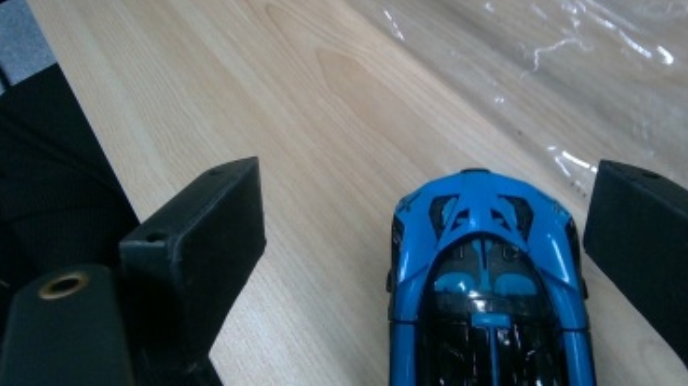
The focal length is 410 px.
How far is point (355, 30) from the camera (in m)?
0.242
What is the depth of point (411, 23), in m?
0.239
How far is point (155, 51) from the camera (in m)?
0.255
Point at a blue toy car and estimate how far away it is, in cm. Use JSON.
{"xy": [489, 327], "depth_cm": 12.3}
